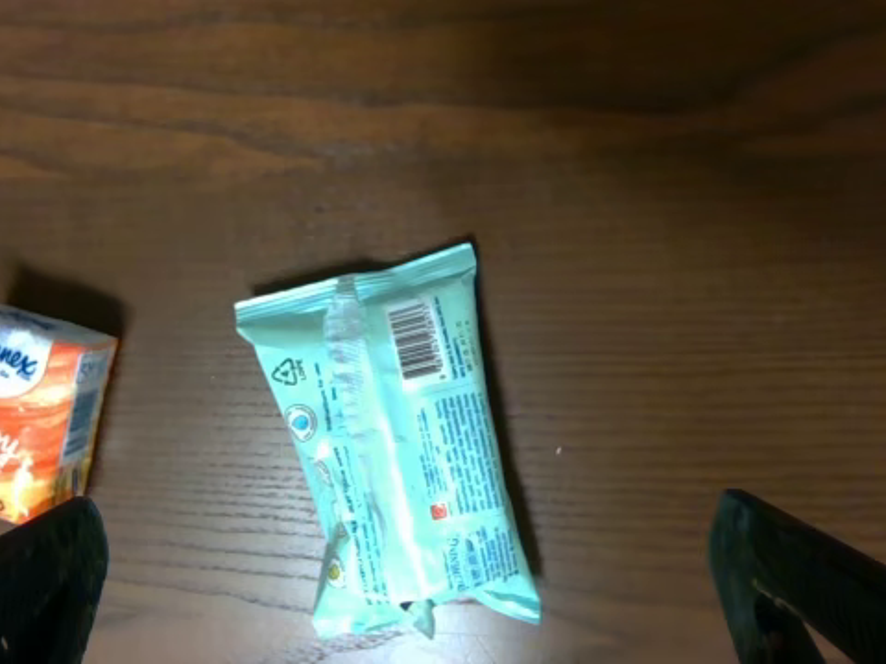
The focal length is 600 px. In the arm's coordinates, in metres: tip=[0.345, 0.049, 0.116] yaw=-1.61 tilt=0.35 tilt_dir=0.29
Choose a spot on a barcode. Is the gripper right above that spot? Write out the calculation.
Barcode: pixel (412, 325)
Where the gripper would land: (435, 406)
Gap right in the picture ≈ -0.008 m
Gap up in the picture ≈ 0.026 m
Picture right, in the arm's axes = (cos(yaw), sin(yaw)) = (cos(-1.61), sin(-1.61)) = (-0.039, -0.999)
Picture up, in the arm's axes = (-sin(yaw), cos(yaw)) = (0.999, -0.039)
Move = gap right × picture right + gap up × picture up = -0.008 × (-0.039, -0.999) + 0.026 × (0.999, -0.039) = (0.026, 0.007) m
Target = tip + move = (0.345, 0.049) + (0.026, 0.007) = (0.371, 0.056) m
Distance to move = √(0.026² + 0.007²) = 0.027 m
Lined up (within 0.02 m)? 0.027 ≥ 0.02, so no
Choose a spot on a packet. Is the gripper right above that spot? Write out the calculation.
Packet: pixel (362, 340)
Where the gripper would land: (435, 406)
Gap right in the picture ≈ -0.024 m
Gap up in the picture ≈ 0.021 m
Picture right, in the arm's axes = (cos(yaw), sin(yaw)) = (cos(-1.61), sin(-1.61)) = (-0.039, -0.999)
Picture up, in the arm's axes = (-sin(yaw), cos(yaw)) = (0.999, -0.039)
Move = gap right × picture right + gap up × picture up = -0.024 × (-0.039, -0.999) + 0.021 × (0.999, -0.039) = (0.022, 0.023) m
Target = tip + move = (0.345, 0.049) + (0.022, 0.023) = (0.367, 0.072) m
Distance to move = √(0.022² + 0.023²) = 0.032 m
Lined up (within 0.02 m)? 0.032 ≥ 0.02, so no
